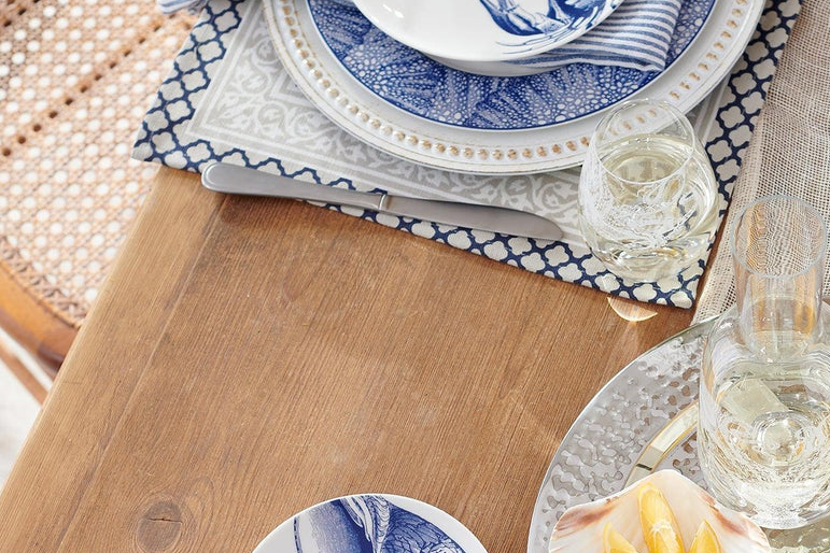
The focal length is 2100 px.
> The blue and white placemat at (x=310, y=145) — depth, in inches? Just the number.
53.6
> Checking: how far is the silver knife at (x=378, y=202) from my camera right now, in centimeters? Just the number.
133.7
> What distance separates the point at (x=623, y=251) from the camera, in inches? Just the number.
50.5
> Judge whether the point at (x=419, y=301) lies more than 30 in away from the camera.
Yep
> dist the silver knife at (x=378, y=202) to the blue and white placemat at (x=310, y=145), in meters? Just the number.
0.064
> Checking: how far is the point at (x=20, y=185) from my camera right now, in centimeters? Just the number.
174.7
